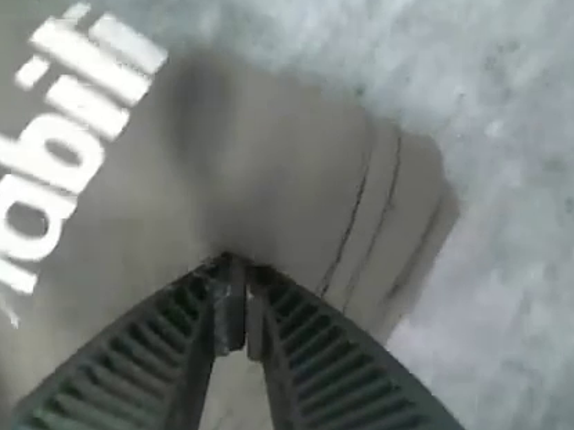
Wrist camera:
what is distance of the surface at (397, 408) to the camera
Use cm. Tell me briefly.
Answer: I'd say 9.2 centimeters.
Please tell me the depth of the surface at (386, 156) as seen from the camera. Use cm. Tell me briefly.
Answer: It's 13.1 centimeters away.
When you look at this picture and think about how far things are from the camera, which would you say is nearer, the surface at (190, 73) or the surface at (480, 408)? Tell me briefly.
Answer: The surface at (190, 73) is closer to the camera.
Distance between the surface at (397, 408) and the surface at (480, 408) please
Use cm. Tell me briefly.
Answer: About 8.5 centimeters apart.
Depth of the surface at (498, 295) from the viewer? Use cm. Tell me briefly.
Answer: The surface at (498, 295) sits about 15.4 centimeters away.
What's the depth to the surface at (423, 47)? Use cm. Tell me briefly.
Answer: Close to 13.1 centimeters.
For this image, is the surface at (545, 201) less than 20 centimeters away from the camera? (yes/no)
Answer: Yes
